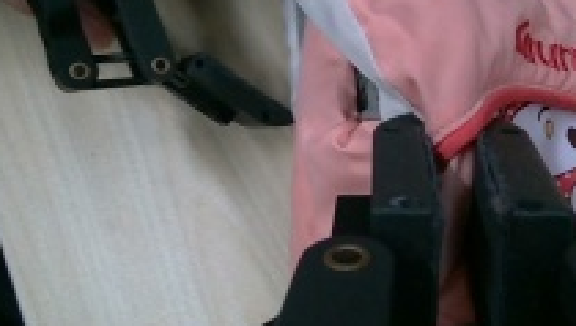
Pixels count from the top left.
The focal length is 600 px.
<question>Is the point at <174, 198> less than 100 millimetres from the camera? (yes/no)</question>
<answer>No.</answer>
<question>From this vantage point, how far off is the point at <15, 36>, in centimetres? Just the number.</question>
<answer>26.7</answer>
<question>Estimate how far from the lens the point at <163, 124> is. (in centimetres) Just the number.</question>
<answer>23.7</answer>
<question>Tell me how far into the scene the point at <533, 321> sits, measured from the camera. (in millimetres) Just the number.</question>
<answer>74</answer>
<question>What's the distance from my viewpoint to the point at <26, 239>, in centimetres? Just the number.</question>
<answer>23.6</answer>
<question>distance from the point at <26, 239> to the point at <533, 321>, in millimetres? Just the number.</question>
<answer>205</answer>
